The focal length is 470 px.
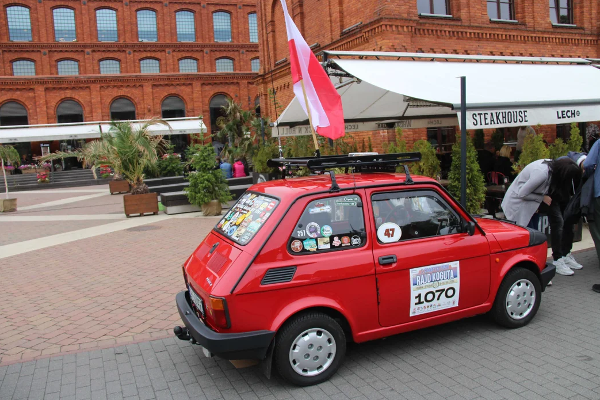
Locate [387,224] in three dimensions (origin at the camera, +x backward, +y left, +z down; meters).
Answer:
(-4.15, -0.77, 0.22)

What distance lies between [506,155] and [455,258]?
860 cm

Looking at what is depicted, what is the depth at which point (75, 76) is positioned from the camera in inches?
1474

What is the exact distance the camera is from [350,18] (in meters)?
15.2

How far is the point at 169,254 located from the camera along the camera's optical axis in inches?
338

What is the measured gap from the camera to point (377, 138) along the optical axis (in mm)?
14230

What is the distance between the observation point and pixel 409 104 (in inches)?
412

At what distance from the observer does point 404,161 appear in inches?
183

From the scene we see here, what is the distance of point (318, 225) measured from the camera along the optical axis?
13.0ft

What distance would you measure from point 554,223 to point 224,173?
8818mm

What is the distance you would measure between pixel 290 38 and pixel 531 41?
41.2 ft

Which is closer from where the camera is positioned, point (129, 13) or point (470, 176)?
point (470, 176)

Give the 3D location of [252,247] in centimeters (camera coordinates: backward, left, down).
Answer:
(-375, 37, 37)

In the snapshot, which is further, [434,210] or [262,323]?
[434,210]

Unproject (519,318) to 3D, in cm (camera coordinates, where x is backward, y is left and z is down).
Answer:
(-476, -221, 119)

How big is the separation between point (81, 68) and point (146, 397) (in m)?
42.4

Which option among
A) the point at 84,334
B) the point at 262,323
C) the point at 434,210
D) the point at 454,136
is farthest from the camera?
the point at 454,136

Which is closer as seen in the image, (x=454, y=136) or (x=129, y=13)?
(x=454, y=136)

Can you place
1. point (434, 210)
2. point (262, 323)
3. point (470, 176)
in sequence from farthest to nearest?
1. point (470, 176)
2. point (434, 210)
3. point (262, 323)

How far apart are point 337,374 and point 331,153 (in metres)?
7.10

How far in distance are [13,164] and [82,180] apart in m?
5.26

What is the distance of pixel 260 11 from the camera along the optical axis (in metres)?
22.1

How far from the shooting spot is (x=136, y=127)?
1576 cm
